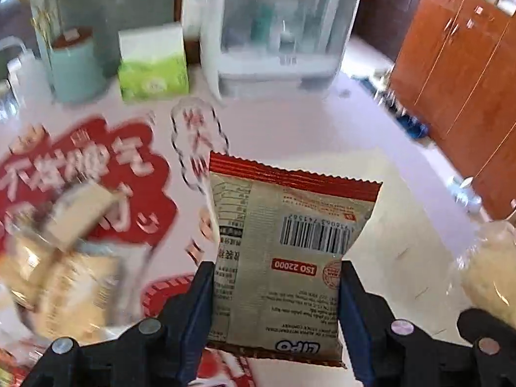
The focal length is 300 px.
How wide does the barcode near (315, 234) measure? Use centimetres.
Roughly 1 centimetre
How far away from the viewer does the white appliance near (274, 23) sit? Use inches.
Roughly 18 inches
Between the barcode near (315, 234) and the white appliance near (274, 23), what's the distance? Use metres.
Roughly 0.45 metres
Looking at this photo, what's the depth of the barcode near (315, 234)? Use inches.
Roughly 4 inches
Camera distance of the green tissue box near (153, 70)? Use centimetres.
Roughly 48 centimetres
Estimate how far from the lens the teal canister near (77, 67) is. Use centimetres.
Roughly 43 centimetres
